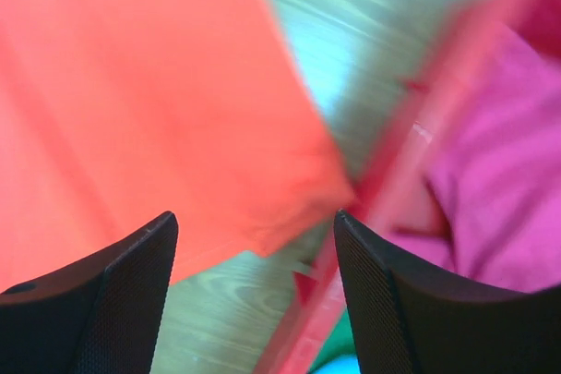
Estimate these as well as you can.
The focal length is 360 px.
<question>What's the distance from the claw tips to the cloth at 494,175?
A) 26.5cm
B) 60.2cm
C) 17.5cm
D) 39.9cm</question>
<answer>C)</answer>
